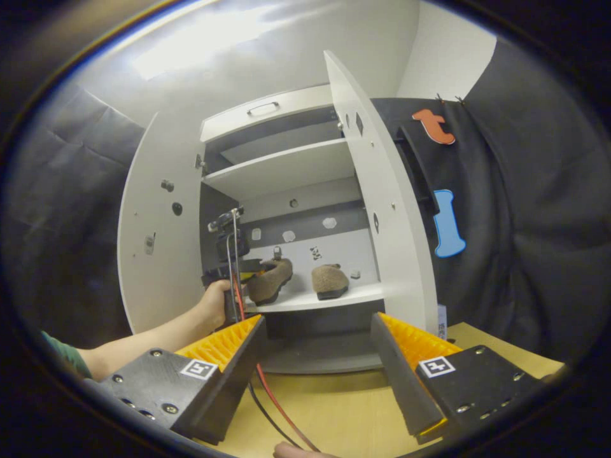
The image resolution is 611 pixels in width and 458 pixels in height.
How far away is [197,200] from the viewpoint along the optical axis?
1.846 feet

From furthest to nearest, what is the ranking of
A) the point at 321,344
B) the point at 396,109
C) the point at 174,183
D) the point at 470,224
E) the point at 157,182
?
1. the point at 396,109
2. the point at 470,224
3. the point at 321,344
4. the point at 174,183
5. the point at 157,182

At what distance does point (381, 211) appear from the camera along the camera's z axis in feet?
0.946

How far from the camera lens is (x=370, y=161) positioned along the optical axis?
28.3 cm

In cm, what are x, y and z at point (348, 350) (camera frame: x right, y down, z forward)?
(11.3, 38.0, 46.0)

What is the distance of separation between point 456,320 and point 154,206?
1.176 metres

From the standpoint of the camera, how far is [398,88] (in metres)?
1.591

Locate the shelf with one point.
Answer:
(355, 294)

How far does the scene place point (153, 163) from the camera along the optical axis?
0.382 metres

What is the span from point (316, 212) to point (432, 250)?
50.2 centimetres

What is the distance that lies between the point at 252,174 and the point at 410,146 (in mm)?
548

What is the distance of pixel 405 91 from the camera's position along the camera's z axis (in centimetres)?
147.2

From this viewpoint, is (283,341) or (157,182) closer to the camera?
(157,182)

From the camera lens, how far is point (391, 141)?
19.6cm

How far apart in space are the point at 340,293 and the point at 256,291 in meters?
0.198

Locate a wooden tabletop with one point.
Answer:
[323, 407]

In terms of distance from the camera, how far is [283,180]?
0.736 metres

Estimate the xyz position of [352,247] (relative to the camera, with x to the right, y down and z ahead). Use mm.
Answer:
(166, 75, 703)

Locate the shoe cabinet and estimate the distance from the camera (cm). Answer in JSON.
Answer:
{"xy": [291, 172], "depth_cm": 67.7}

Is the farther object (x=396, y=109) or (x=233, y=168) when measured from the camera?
(x=396, y=109)
